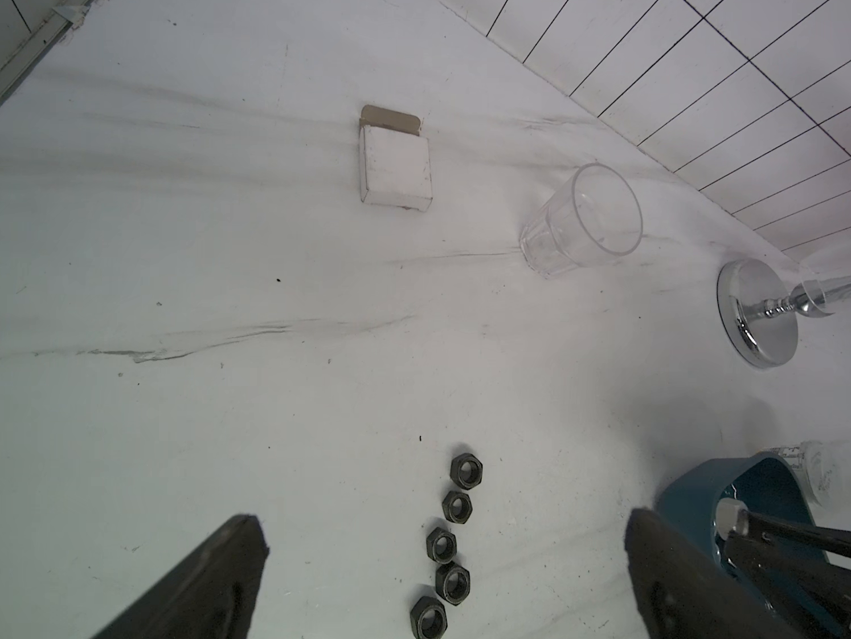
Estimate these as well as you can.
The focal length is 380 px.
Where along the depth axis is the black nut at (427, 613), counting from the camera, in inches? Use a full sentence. The distance from the camera to the black nut at (427, 613) is 11.1 in.
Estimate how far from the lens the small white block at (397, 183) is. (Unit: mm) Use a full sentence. Along the camera's viewing axis, the small white block at (397, 183) is 337 mm out.
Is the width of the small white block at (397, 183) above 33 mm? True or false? True.
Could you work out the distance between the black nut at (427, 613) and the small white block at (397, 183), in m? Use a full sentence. The real-world distance between the black nut at (427, 613) and the small white block at (397, 183) is approximately 0.319 m.
